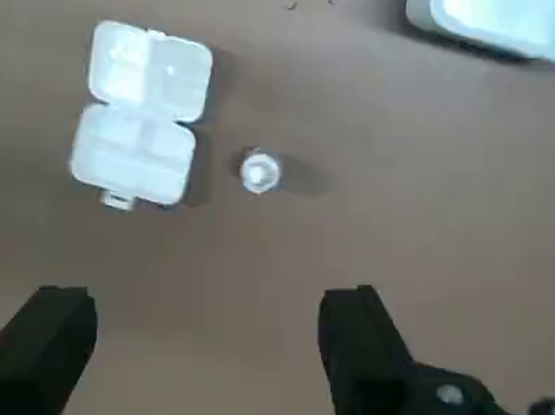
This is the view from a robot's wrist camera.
Input: how wide the bottle located at [259, 169] is?
(1) 36 millimeters
(2) 23 millimeters
(3) 15 millimeters
(4) 55 millimeters
Output: 1
Input: How far is the box located at [143, 116] from where the picture was taken?
(1) 500 millimeters
(2) 888 millimeters
(3) 1578 millimeters
Output: 1
Input: what is distance between the box located at [143, 116] and the bottle located at [259, 169]
(1) 123 millimeters
(2) 421 millimeters
(3) 66 millimeters
(4) 227 millimeters
Output: 1
